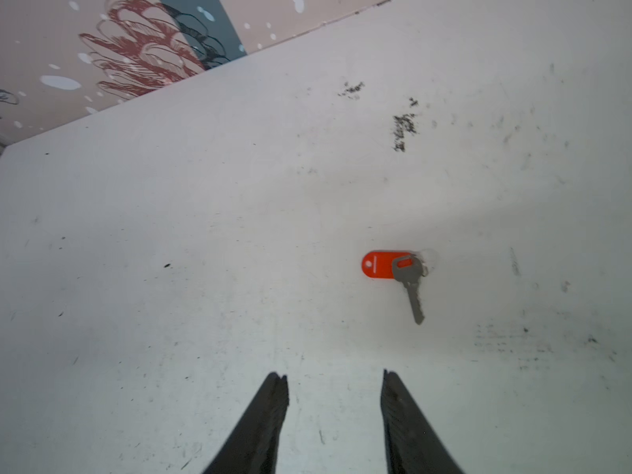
* **pixel (76, 395) depth value:** 0.300 m.
* **pixel (205, 247) observed depth:** 0.315 m.
* **pixel (495, 44) distance from viewpoint:** 0.277 m.
* **depth reading for pixel (584, 68):** 0.232 m.
